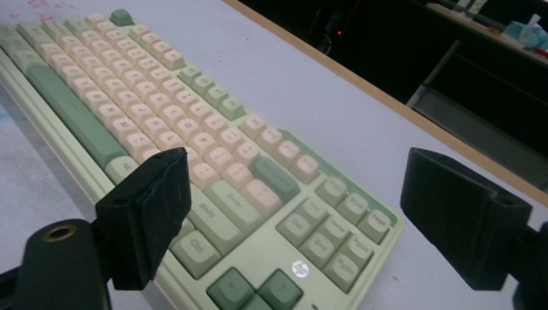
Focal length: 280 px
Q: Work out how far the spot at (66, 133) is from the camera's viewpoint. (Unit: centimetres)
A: 19.0 cm
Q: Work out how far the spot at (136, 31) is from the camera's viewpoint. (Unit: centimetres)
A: 28.7 cm
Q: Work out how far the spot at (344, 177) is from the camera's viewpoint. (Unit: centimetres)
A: 23.0 cm
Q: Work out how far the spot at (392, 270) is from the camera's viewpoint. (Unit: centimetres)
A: 21.7 cm
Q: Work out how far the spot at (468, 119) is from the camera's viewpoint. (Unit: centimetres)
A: 143.9 cm
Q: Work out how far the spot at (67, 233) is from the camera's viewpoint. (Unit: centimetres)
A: 6.2 cm
